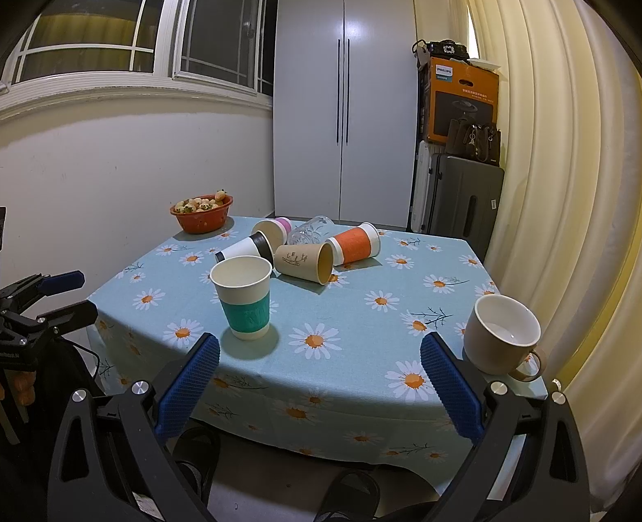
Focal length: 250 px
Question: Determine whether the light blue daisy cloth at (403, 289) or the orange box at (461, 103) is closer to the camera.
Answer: The closer one is the light blue daisy cloth.

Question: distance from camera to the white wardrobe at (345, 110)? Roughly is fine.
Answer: About 147cm from the camera.

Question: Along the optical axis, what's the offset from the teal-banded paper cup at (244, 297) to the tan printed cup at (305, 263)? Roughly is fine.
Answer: The tan printed cup at (305, 263) is farther by 13cm.

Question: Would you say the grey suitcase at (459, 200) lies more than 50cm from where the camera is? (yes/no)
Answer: yes

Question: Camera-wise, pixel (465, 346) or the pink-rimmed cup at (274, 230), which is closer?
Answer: Pixel (465, 346), by the look of it.

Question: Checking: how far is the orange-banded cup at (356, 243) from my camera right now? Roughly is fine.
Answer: 46cm.

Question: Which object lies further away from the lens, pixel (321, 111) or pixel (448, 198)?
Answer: Pixel (321, 111) is deeper.

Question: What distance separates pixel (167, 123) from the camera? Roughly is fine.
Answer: Close to 74cm.

